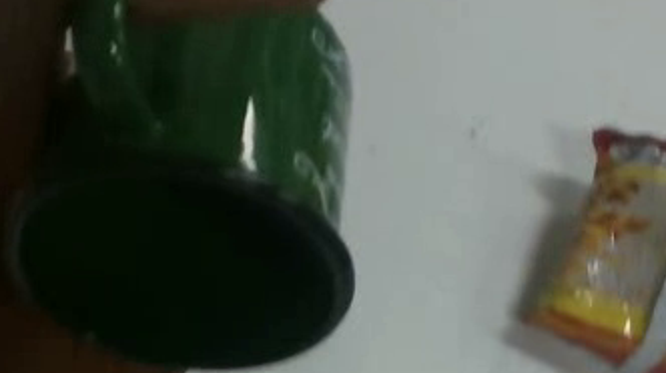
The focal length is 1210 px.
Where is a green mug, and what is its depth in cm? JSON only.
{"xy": [173, 233], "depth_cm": 33.8}
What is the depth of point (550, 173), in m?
0.47
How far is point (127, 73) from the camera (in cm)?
27.8
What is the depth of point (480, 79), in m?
0.48
